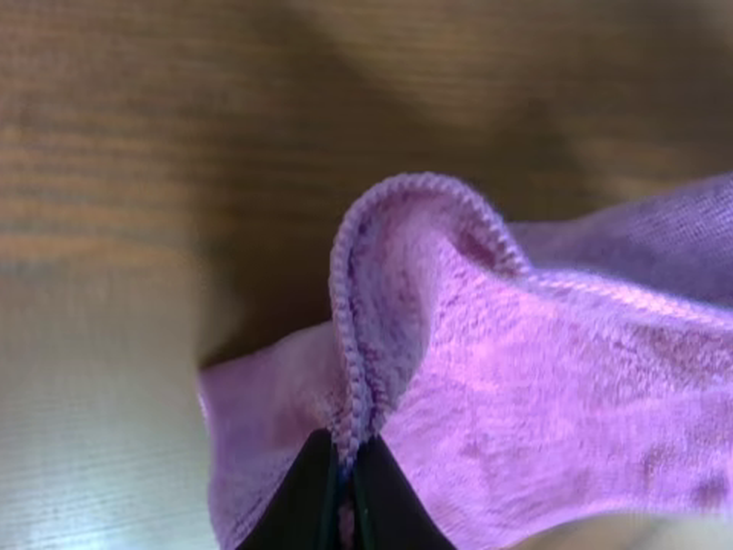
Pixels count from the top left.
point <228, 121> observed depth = 0.249 meters.
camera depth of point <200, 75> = 0.245 meters.
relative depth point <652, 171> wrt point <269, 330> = 0.092 meters.
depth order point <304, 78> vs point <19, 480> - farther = Point <304, 78>.
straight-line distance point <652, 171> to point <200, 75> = 0.293 meters.
